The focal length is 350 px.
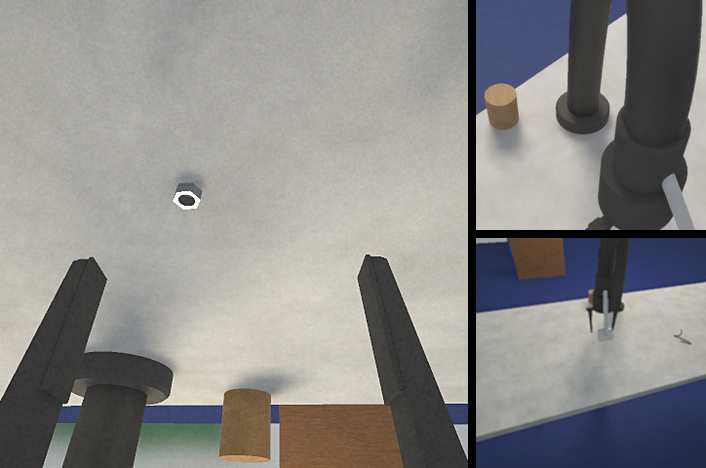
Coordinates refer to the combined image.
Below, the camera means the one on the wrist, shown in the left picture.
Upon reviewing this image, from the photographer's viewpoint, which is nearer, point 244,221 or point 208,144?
point 208,144

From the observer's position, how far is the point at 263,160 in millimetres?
128

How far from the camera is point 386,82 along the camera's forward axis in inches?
4.01

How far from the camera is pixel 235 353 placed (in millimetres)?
279

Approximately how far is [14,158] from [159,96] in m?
0.065

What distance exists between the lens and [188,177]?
0.451ft

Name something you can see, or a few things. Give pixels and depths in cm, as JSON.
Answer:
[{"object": "nut", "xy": [188, 200], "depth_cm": 14.4}, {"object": "cylinder", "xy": [246, 426], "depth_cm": 33.0}]

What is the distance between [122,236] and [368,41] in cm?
12.8

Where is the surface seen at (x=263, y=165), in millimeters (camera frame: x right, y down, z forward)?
(11, -25, 130)

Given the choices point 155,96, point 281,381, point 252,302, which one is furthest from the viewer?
point 281,381

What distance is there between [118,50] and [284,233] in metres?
0.095

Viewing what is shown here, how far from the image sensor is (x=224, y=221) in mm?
156

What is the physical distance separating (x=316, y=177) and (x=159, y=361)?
0.766ft

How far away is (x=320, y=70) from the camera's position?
0.331 feet

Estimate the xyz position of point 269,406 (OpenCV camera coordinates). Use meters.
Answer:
(0.036, 0.173, 0.355)

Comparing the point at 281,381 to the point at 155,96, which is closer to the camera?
the point at 155,96

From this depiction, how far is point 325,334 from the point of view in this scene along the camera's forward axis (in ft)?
0.792

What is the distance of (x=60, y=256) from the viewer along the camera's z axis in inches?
7.36
